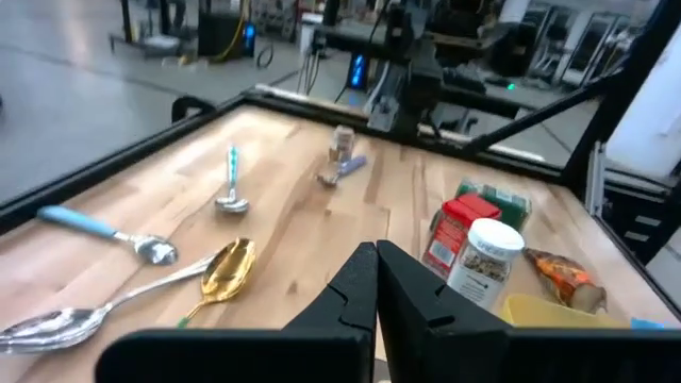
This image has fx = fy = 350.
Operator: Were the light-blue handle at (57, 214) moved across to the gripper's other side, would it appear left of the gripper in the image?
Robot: no
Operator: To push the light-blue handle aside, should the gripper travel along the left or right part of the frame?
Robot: left
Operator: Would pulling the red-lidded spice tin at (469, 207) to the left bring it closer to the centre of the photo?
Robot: yes
